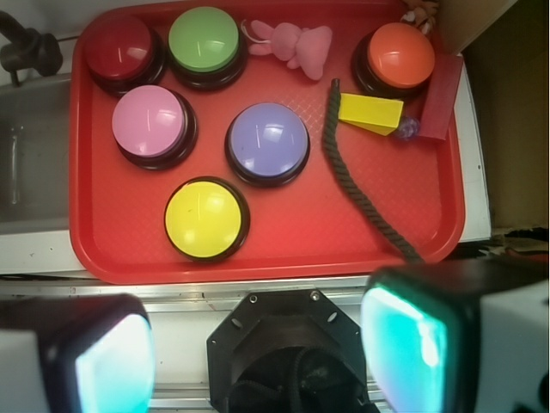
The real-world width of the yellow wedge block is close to 3 cm.
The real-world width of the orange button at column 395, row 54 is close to 7 cm.
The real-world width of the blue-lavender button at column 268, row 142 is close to 8 cm.
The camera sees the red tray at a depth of 30 cm.
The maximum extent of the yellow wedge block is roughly 6 cm.
